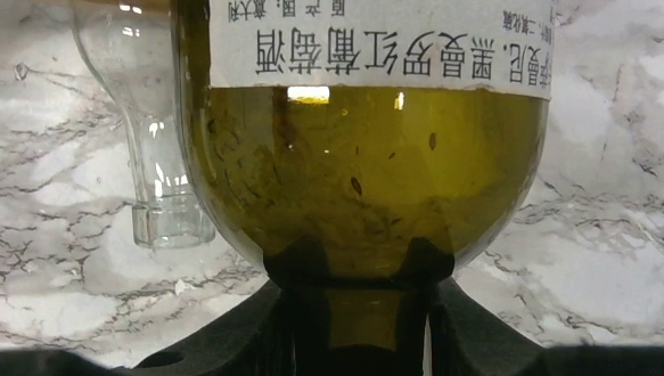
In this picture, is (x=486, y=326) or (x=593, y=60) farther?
(x=593, y=60)

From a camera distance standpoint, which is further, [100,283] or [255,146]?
[100,283]

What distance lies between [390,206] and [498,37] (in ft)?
0.105

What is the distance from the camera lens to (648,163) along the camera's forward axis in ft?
0.820

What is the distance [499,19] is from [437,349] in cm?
6.2

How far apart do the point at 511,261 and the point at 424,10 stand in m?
0.218

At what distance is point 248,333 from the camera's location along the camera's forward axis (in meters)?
0.087

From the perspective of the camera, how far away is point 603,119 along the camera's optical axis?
24.9 centimetres

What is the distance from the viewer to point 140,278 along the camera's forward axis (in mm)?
274

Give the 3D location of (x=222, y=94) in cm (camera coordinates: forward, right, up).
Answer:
(8.1, -1.7, 1.5)

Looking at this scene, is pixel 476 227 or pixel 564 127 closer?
pixel 476 227

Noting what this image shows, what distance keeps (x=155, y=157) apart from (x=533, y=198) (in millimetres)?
200

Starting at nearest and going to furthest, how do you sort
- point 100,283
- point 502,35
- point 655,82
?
point 502,35, point 655,82, point 100,283

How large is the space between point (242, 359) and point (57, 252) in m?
0.238

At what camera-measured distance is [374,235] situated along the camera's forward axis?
0.285 feet

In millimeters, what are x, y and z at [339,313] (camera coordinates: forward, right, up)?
(100, 2, -26)

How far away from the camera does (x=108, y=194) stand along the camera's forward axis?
0.883 feet

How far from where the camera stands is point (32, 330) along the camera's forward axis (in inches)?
11.06

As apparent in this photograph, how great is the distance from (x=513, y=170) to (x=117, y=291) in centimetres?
24.5

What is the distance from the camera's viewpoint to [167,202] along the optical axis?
0.879 ft

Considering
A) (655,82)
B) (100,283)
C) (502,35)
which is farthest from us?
(100,283)

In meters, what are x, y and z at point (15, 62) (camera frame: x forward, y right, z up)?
(0.264, -0.156, 0.062)

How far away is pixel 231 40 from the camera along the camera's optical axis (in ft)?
0.251
